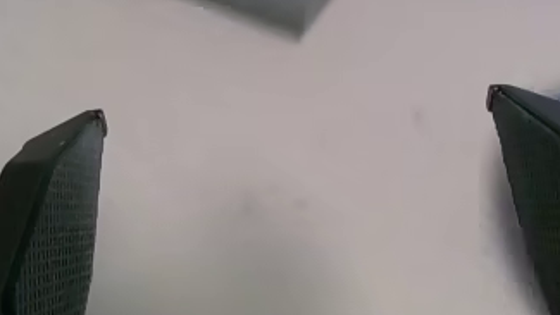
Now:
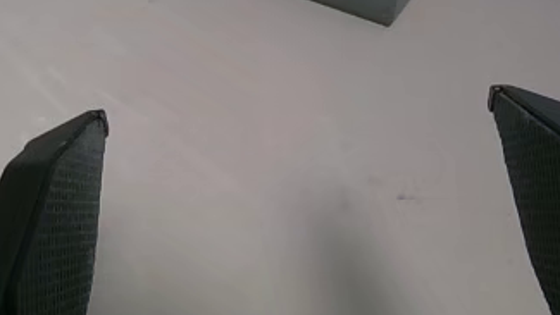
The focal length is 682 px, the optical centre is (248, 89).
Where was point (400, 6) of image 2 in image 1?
[310, 19]
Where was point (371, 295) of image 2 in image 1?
[266, 284]
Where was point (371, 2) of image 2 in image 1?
[285, 17]
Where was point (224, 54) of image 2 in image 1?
[150, 65]
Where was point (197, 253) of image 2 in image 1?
[119, 250]
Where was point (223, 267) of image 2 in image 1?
[141, 262]
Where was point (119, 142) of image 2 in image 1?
hidden
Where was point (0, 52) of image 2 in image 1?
out of view
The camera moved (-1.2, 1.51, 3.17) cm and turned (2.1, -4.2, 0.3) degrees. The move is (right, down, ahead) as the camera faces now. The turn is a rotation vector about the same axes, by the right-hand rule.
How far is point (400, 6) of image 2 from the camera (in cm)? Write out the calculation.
Match in image 1: (310, 19)
Lens distortion: small
With the camera's turn undone = (310, 19) rotated by (-2.1, 4.2, -0.3) degrees = (360, 43)
Shift in x = 360 - 400 = -40 px
Pixels from centre = 360 - 248 = 112 px
Depth = (focal length * move right - pixels from centre * move ahead) / shift = (682 * (-1.2) - 112 * 3.17) / (-40) = (-818.4 - 355.04) / (-40) = -1173.44 / (-40) = 29.3 cm
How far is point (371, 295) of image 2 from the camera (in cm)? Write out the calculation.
Match in image 1: (266, 284)
Lens distortion: small
With the camera's turn undone = (266, 284) rotated by (-2.1, 4.2, -0.3) degrees = (318, 312)
Shift in x = 318 - 371 = -53 px
Pixels from centre = 318 - 248 = 70 px
Depth = (focal length * move right - pixels from centre * move ahead) / shift = (682 * (-1.2) - 70 * 3.17) / (-53) = (-818.4 - 221.9) / (-53) = -1040.3 / (-53) = 19.6 cm
